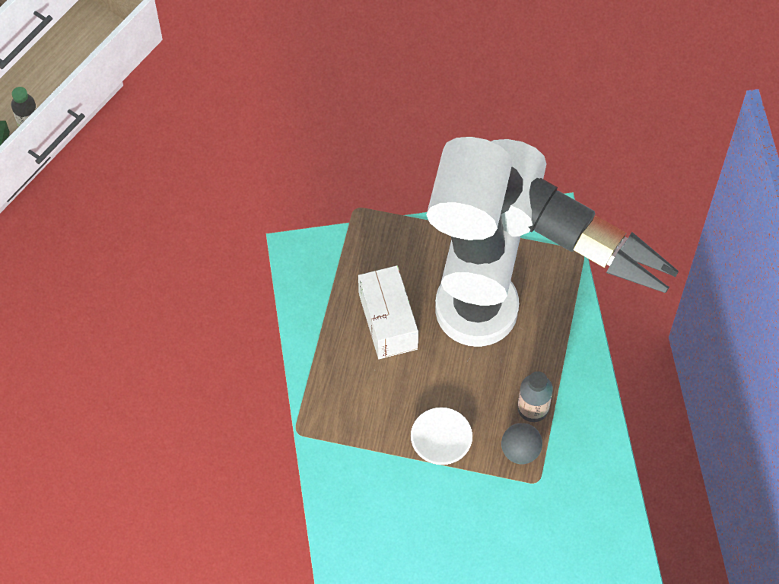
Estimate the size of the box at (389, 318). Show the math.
True size ~ 14.4 cm
Edge pixels: (375, 270), (400, 353)
Apparent size = sqrt((400 - 375)**2 + (353 - 270)**2) = 87 px
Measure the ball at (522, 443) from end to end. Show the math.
True size ~ 6.5 cm
Edge pixels: (501, 443), (542, 443)
Apparent size = 542 - 501 = 41 px
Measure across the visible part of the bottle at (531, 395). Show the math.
True size ~ 4.9 cm
Edge pixels: (520, 394), (550, 399)
Apparent size = sqrt((550 - 520)**2 + (399 - 394)**2) = 30 px
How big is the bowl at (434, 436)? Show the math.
True size ~ 9.9 cm
Edge pixels: (411, 436), (472, 436)
Apparent size = 472 - 411 = 61 px
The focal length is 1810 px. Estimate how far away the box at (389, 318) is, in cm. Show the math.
Distance = focal length * true size / apparent size = 1810 * 14.4 / 87 = 299.6 cm
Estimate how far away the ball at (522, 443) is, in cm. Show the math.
Distance = focal length * true size / apparent size = 1810 * 6.5 / 41 = 287.0 cm
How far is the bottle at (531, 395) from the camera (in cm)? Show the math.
Distance = focal length * true size / apparent size = 1810 * 4.9 / 30 = 295.6 cm
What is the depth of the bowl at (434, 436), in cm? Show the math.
Distance = focal length * true size / apparent size = 1810 * 9.9 / 61 = 293.8 cm
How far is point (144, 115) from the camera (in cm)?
409.3
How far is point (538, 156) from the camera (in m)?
2.864
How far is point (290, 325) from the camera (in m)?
3.069
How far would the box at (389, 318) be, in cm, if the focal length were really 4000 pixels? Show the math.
Distance = focal length * true size / apparent size = 4000 * 14.4 / 87 = 662.1 cm
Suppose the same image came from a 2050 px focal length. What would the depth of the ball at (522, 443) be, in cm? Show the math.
Distance = focal length * true size / apparent size = 2050 * 6.5 / 41 = 325.0 cm
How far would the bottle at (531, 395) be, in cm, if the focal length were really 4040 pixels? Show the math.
Distance = focal length * true size / apparent size = 4040 * 4.9 / 30 = 659.9 cm
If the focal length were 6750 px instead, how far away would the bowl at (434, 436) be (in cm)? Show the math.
Distance = focal length * true size / apparent size = 6750 * 9.9 / 61 = 1095.5 cm
